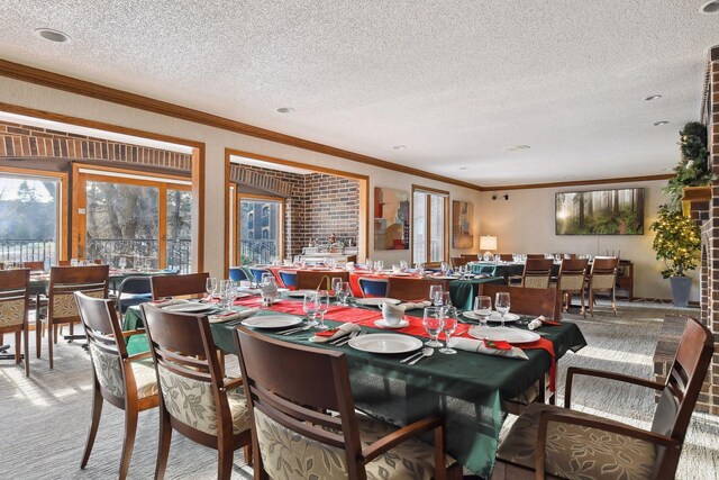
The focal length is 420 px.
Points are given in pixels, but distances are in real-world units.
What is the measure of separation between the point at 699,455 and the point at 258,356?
95.7 inches

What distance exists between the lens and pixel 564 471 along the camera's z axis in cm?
130

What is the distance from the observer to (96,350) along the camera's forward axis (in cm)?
194

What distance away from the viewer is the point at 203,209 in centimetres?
426

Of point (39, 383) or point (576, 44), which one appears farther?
point (39, 383)

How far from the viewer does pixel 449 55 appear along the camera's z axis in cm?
285

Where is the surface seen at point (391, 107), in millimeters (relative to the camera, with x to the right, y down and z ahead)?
(301, -1248, 4000)

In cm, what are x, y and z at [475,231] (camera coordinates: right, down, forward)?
(264, -20, 964)

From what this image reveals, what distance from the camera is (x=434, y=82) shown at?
335 cm

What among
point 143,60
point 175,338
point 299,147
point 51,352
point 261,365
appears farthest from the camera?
point 299,147

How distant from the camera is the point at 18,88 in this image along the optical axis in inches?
121

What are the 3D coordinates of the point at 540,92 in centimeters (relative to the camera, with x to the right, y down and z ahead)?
(152, -123, 356)

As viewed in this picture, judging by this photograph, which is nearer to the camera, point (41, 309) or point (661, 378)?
point (661, 378)

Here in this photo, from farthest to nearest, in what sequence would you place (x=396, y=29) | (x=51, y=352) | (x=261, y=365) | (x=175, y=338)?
1. (x=51, y=352)
2. (x=396, y=29)
3. (x=175, y=338)
4. (x=261, y=365)

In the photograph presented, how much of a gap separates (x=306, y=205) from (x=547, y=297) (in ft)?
19.5

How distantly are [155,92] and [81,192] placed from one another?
257cm

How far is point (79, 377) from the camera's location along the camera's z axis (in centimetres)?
332

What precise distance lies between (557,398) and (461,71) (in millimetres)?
2455

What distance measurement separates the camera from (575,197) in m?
8.64

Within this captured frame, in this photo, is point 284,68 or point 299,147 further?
point 299,147

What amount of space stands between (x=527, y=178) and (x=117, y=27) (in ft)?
24.8

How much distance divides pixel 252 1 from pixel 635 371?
3.96 meters

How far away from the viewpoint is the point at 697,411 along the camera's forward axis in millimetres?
2781
